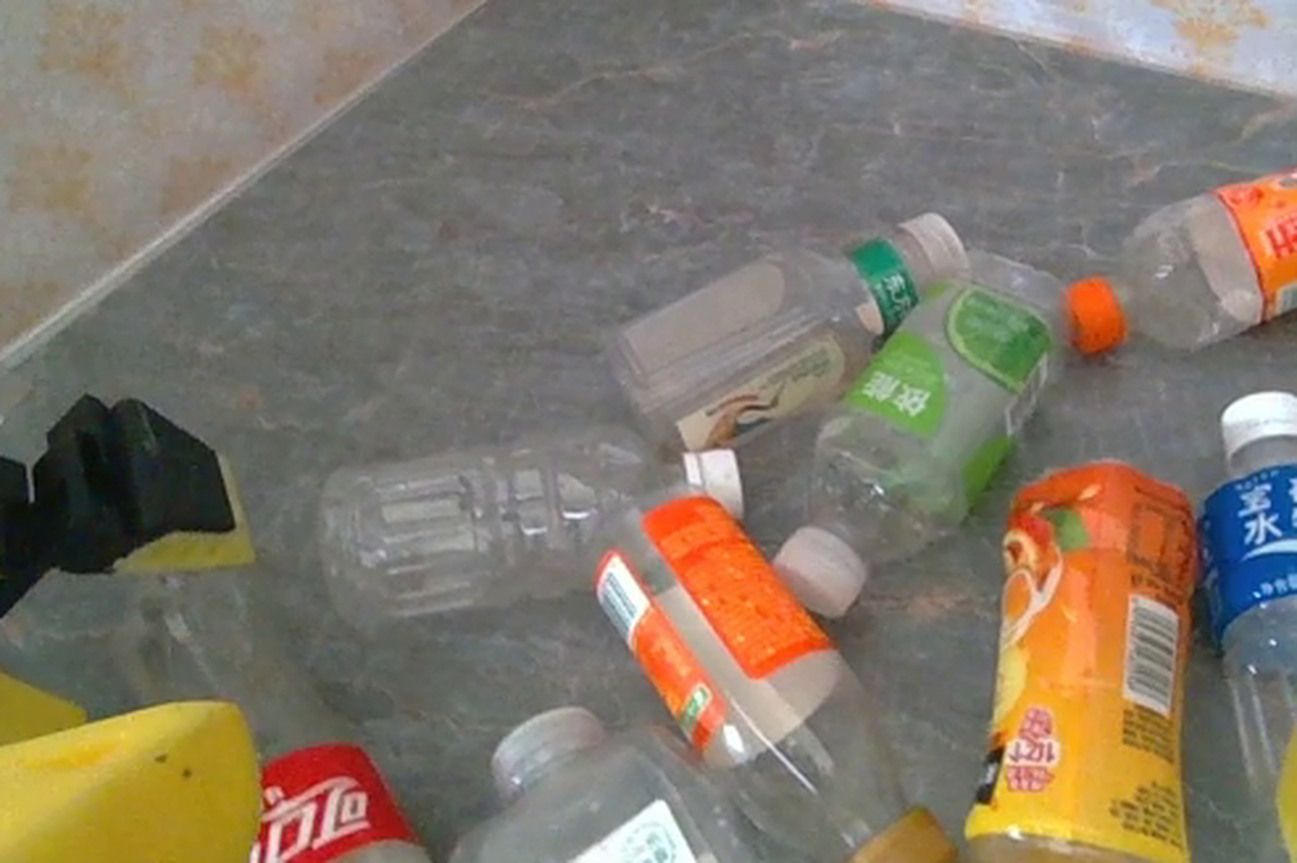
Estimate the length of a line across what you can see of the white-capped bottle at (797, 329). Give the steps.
Real size ≈ 15.8 cm
Edge pixels: (633, 406), (962, 253)
Size in the image = √((962 - 633)² + (406 - 253)²) = 363 px
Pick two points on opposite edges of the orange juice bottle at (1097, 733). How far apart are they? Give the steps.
Real size ≈ 5.5 cm
Edge pixels: (991, 733), (1180, 734)
Size in the image = √((1180 - 991)² + (734 - 733)²) = 189 px
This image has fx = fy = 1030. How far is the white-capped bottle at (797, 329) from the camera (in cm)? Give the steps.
Distance = focal length × real size / size in the image = 1030 × 15.8 / 363 = 44.8 cm
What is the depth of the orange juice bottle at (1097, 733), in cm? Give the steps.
Distance = focal length × real size / size in the image = 1030 × 5.5 / 189 = 30.0 cm
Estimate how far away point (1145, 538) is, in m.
0.33
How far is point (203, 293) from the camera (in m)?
0.62
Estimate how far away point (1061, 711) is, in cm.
30.0
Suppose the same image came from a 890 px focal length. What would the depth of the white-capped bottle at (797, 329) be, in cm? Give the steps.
Distance = focal length × real size / size in the image = 890 × 15.8 / 363 = 38.7 cm
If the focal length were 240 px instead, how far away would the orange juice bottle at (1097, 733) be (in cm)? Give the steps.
Distance = focal length × real size / size in the image = 240 × 5.5 / 189 = 7.0 cm
